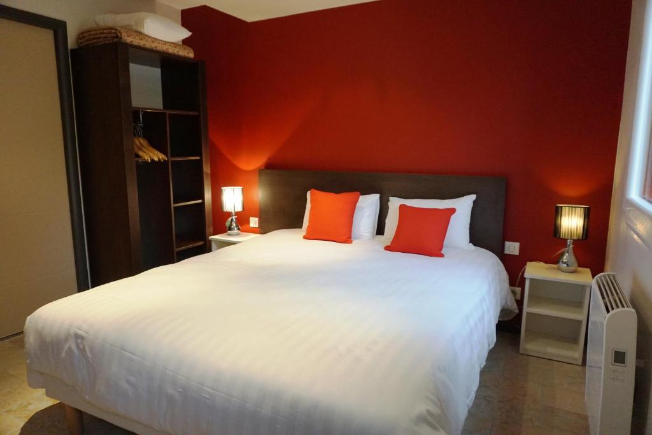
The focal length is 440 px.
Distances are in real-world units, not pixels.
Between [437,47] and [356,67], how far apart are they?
665 millimetres

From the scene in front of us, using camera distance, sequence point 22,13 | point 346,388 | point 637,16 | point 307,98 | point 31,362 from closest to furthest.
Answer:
point 346,388, point 31,362, point 637,16, point 22,13, point 307,98

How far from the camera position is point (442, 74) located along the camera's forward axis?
329 centimetres

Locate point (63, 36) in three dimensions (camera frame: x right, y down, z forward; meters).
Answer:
(-1.93, -1.33, 3.23)

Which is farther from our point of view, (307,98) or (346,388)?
(307,98)

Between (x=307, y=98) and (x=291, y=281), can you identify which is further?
(x=307, y=98)

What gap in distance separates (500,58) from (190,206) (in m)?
2.95

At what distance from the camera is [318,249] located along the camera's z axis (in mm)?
3104

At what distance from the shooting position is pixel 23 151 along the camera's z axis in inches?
122

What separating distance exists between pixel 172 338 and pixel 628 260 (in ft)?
7.29

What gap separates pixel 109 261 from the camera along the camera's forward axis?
11.5ft

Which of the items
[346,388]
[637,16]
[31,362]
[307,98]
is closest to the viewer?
[346,388]

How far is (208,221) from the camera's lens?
13.4 ft

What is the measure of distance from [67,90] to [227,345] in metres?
2.71

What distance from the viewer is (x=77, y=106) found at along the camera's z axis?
3.40 metres

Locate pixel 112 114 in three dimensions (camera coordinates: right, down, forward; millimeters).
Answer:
(-1562, -749, 3221)

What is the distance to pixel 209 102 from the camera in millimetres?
4320

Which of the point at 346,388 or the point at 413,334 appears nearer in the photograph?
the point at 346,388

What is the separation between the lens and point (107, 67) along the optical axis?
3.18 meters

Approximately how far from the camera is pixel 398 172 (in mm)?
3525

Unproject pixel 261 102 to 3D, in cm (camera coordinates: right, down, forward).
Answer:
(-60, -106, 406)

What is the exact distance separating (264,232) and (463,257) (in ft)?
6.46

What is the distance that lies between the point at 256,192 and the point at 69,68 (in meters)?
1.80
